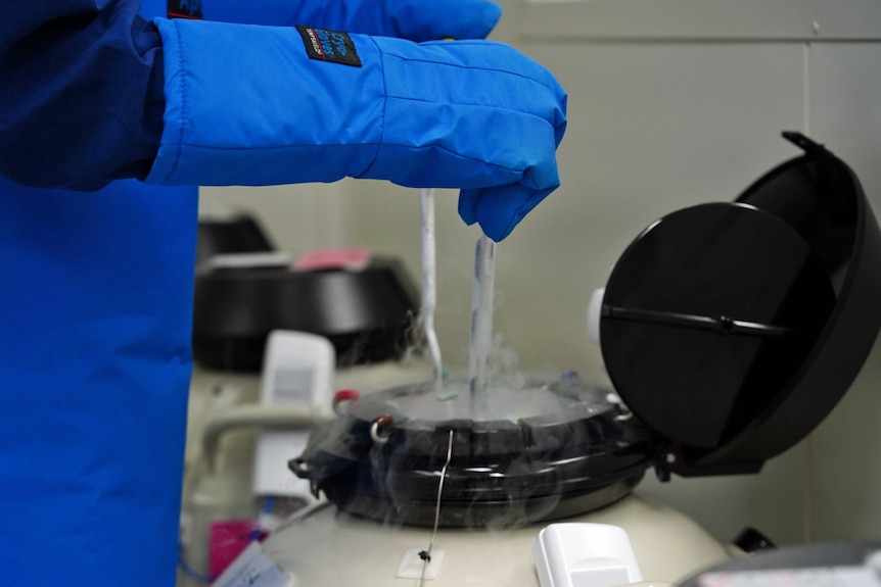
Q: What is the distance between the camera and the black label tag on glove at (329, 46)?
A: 122.3 centimeters
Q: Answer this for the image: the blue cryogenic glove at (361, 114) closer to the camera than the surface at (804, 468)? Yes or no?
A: yes
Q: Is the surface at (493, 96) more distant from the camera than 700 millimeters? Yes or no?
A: yes
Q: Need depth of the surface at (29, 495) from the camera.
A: 128.8 centimeters
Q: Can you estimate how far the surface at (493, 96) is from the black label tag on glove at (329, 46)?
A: 15.0 centimeters
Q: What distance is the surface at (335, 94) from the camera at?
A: 120.0 centimeters
